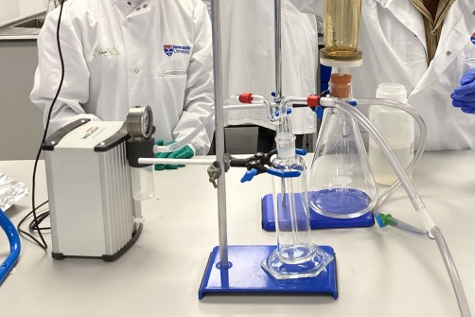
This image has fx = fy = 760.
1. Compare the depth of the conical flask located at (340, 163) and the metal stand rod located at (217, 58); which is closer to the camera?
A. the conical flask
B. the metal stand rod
B. the metal stand rod
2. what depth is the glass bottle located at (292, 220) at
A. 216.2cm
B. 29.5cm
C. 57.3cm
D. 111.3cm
D. 111.3cm
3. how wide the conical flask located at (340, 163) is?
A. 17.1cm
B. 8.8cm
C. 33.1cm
B. 8.8cm
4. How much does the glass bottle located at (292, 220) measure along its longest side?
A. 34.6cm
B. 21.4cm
B. 21.4cm
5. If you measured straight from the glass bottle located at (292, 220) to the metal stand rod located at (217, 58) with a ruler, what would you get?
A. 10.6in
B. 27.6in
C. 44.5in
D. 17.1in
A. 10.6in
